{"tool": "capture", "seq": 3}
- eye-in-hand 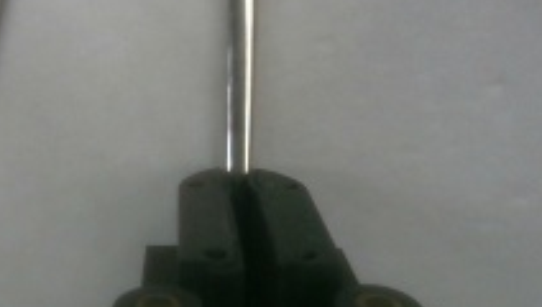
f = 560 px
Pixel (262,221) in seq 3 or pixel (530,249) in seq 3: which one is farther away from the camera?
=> pixel (530,249) in seq 3
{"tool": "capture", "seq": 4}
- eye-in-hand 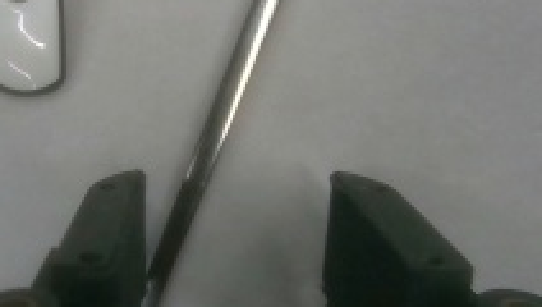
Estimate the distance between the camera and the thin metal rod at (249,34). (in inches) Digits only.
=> 4.6
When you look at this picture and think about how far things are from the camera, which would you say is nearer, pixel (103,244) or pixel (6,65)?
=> pixel (103,244)
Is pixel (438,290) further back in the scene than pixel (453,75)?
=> no
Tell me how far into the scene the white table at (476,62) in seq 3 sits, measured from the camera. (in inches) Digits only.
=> 4.5
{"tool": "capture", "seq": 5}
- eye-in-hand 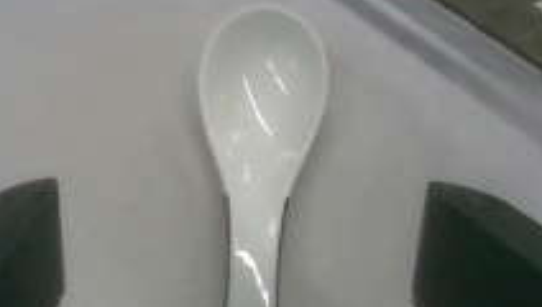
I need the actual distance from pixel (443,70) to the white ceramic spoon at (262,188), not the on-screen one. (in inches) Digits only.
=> 3.3
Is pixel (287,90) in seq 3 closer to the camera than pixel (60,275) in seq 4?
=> no
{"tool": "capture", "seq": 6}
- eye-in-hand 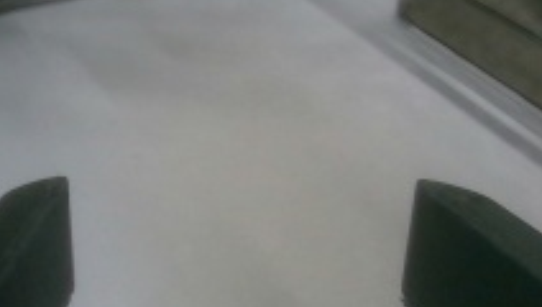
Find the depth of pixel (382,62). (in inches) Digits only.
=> 11.2
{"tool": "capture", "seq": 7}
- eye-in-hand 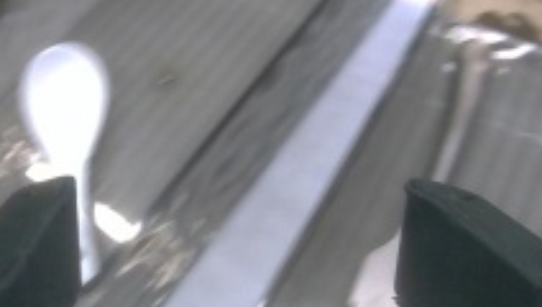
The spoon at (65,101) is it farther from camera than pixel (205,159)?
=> yes
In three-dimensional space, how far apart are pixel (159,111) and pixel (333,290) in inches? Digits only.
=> 5.0
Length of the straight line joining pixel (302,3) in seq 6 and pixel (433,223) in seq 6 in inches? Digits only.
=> 9.3
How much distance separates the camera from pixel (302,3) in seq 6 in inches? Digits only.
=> 12.4
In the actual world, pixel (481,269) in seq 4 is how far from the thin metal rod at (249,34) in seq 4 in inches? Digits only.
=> 2.7
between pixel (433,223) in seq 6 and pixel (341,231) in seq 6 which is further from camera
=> pixel (341,231) in seq 6
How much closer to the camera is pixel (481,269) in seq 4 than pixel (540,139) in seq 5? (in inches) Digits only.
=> 2.9
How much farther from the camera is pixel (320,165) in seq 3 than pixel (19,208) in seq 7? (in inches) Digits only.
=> 1.2
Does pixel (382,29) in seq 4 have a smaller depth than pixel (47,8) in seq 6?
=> yes
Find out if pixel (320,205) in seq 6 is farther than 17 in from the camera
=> no
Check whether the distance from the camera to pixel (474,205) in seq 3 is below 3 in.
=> no
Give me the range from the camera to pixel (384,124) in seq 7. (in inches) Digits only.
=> 11.6
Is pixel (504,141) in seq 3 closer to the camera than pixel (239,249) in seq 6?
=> yes
